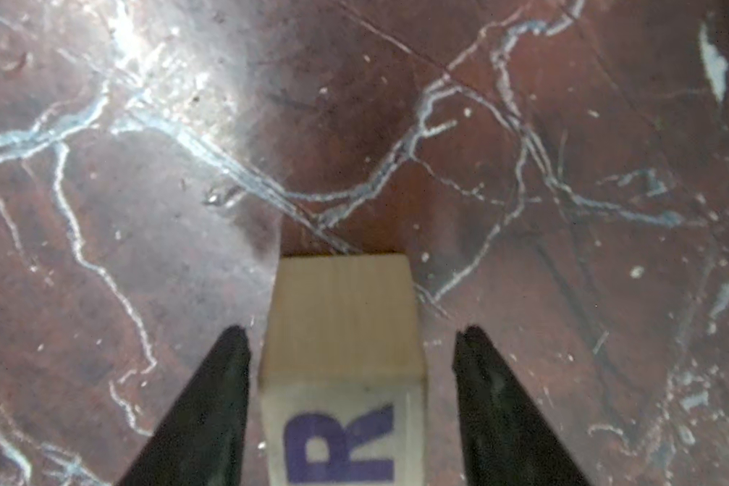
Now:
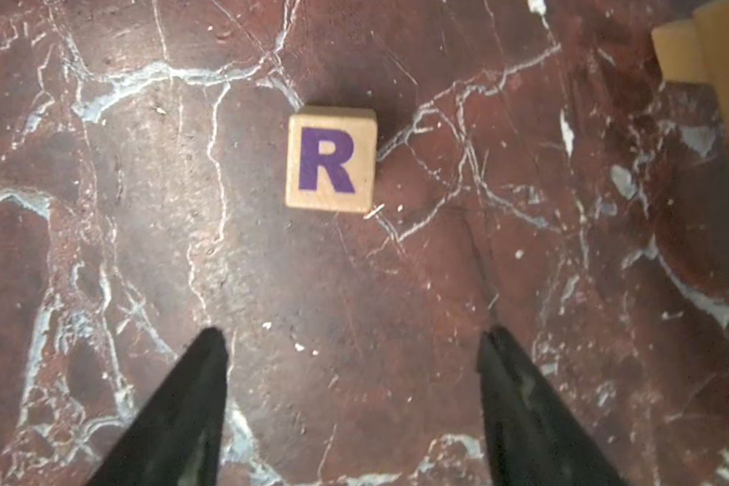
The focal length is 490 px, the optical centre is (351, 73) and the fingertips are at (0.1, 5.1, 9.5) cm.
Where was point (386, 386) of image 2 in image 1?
[457, 470]
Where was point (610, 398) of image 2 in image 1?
out of view
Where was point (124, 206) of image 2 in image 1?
out of view
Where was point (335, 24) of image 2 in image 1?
out of view
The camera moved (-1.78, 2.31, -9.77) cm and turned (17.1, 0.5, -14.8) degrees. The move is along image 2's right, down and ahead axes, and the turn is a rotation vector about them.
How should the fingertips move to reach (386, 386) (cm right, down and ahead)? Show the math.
In image 1: (457, 470)
Lens distortion: small
Corrected for the turn = (457, 470) rotated by (-17.1, -0.5, 14.8) degrees = (323, 824)
Parallax in y = 824 - 386 = 438 px
Pixels from centre = 824 - 73 = 751 px
Depth = (focal length × move down - pixels from centre × move ahead) / parallax = (490 × 2.31 - 751 × (-9.77)) / 438 = (1131.9 - (-7337.27)) / 438 = 8469.17 / 438 = 19.3 cm
Right of the camera ≈ 1.4 cm
Down from the camera ≈ 11.5 cm
Offset = (right, down, depth) - fingertips = (1.4, 11.5, 19.3) - (0.1, 5.1, 9.5) = (1.3, 6.4, 9.8) cm
Is that point where the fingertips would close? no
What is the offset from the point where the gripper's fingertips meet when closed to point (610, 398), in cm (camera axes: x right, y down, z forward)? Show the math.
In image 1: out of view, so can't triangulate
Estimated depth ≈ 19.3 cm
Right of the camera ≈ 10.2 cm
Down from the camera ≈ 12.0 cm
Offset = (right, down, depth) - fingertips = (10.2, 12.0, 19.3) - (0.1, 5.1, 9.5) = (10.1, 6.9, 9.8) cm
Is that point where the fingertips would close? no
